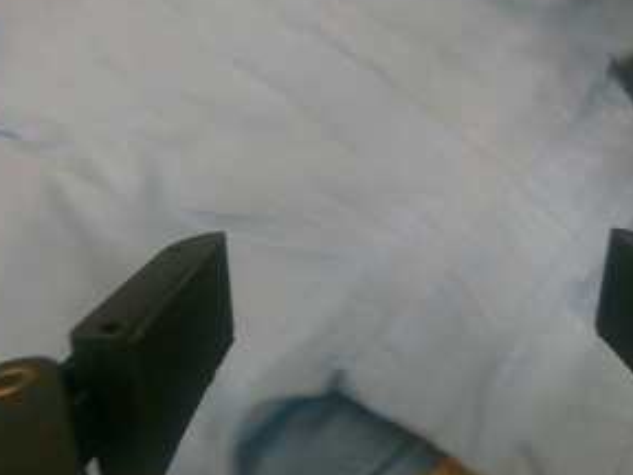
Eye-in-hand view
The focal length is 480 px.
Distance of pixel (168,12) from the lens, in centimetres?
approx. 21.6 cm
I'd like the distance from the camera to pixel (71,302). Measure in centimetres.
approx. 15.3 cm
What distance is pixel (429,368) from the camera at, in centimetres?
approx. 13.5 cm
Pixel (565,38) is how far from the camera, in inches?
approx. 7.7 in
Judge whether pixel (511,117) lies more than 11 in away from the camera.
nope
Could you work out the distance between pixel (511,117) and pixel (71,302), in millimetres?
approx. 165 mm
